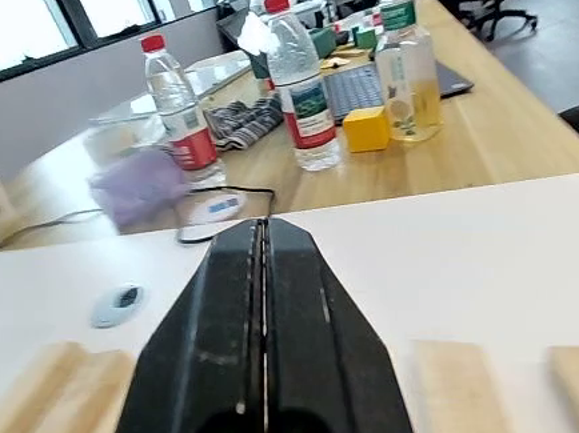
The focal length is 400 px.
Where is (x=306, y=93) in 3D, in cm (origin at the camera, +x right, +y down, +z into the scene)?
(2.0, -15.2, 50.3)

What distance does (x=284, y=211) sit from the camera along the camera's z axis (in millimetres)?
488

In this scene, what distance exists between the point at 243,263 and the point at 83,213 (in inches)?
27.95

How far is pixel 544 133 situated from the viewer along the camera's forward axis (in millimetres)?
474

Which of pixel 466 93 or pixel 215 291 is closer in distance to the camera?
pixel 215 291

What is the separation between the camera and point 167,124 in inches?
22.47

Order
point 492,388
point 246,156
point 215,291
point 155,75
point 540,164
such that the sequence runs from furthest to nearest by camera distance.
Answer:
point 246,156 → point 155,75 → point 540,164 → point 492,388 → point 215,291

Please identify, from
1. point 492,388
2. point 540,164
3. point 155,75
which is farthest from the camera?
point 155,75

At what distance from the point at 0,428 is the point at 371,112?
1.675 ft

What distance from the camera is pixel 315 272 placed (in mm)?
73

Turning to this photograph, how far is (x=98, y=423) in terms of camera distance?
0.25m

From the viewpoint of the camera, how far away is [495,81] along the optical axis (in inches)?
25.85

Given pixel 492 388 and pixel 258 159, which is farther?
pixel 258 159

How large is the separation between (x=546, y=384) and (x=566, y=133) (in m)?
0.35

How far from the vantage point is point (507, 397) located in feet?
0.71

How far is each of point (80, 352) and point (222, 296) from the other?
315 millimetres

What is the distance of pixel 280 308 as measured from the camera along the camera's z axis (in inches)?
2.60

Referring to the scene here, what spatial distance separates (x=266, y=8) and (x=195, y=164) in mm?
232

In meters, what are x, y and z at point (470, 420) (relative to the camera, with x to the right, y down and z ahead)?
(0.089, 0.101, 0.209)

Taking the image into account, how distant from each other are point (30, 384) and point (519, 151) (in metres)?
0.51

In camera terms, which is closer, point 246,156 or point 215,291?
point 215,291

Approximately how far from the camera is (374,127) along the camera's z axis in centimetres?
54.5

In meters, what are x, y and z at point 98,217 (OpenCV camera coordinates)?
(-0.322, 0.002, 0.657)
